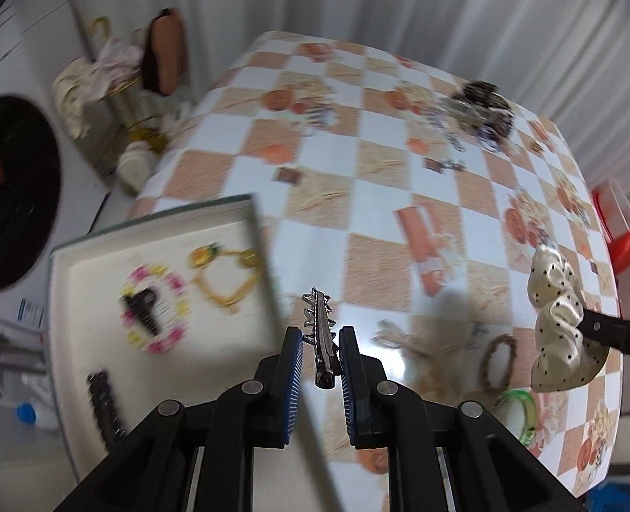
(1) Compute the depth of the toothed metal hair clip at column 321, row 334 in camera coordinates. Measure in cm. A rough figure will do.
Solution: 12 cm
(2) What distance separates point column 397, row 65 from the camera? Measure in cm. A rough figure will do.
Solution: 41 cm
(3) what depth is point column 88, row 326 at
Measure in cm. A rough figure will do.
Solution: 18 cm
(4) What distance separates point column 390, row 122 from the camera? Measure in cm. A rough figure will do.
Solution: 32 cm
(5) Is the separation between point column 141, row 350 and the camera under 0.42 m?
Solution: yes
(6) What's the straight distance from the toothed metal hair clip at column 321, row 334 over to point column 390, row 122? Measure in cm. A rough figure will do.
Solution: 31 cm
